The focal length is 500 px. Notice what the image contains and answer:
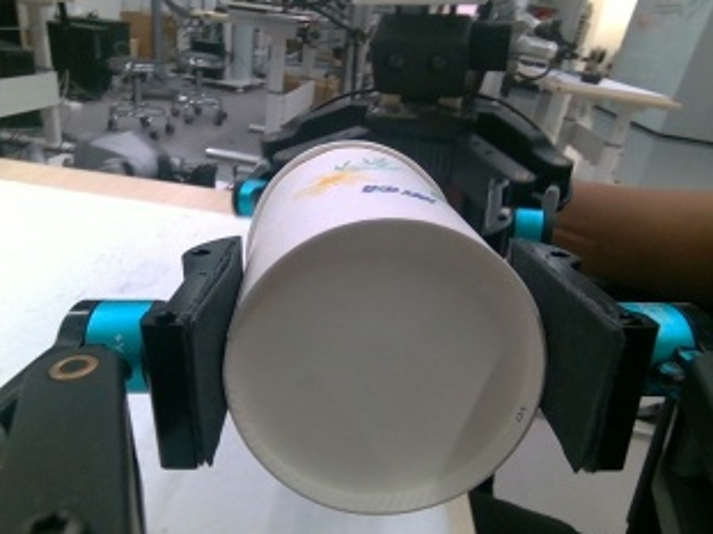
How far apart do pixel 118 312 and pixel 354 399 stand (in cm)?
4.1

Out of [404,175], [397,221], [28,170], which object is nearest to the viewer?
[397,221]

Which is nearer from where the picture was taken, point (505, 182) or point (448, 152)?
point (505, 182)

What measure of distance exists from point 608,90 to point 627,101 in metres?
0.10

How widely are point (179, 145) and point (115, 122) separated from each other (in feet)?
1.43

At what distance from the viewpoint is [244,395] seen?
79 millimetres

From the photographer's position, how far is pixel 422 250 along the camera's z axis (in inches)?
3.02

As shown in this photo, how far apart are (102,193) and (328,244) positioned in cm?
51.5

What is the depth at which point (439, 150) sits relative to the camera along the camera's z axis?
21.9cm

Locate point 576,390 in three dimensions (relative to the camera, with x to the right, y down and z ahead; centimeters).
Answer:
(3.5, 2.0, 8.1)

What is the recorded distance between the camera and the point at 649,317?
0.07 m

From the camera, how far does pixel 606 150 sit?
2.62 meters

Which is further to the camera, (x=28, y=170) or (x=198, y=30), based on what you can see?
(x=198, y=30)

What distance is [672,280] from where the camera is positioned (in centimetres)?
32.5

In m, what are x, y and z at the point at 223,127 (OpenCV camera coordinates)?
(-0.921, -0.966, 3.395)

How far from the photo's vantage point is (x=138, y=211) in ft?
1.53

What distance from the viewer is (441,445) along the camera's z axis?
0.270 ft
